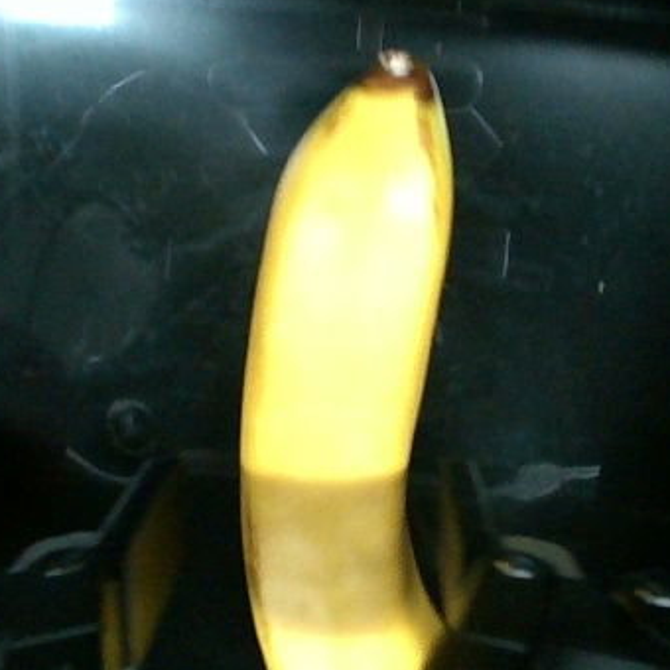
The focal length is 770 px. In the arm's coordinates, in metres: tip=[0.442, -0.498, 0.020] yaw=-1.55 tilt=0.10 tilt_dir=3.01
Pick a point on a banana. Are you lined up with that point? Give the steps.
Banana: pixel (341, 349)
Where the gripper would land: (309, 525)
Offset right in the image ~ 0.009 m
Offset up in the image ~ 0.046 m
Image right, in the arm's axes = (cos(yaw), sin(yaw)) = (cos(-1.55), sin(-1.55)) = (0.021, -1.000)
Image up, in the arm's axes = (-sin(yaw), cos(yaw)) = (1.000, 0.021)
Move = offset right * image right + offset up * image up = 0.009 * (0.021, -1.000) + 0.046 * (1.000, 0.021) = (0.046, -0.008) m
Target = tip + move = (0.442, -0.498) + (0.046, -0.008) = (0.488, -0.506) m
Distance to move = sqrt(0.046**2 + (-0.008)**2) = 0.047 m
Lined up (within 0.02 m)? 0.047 >= 0.02, so no
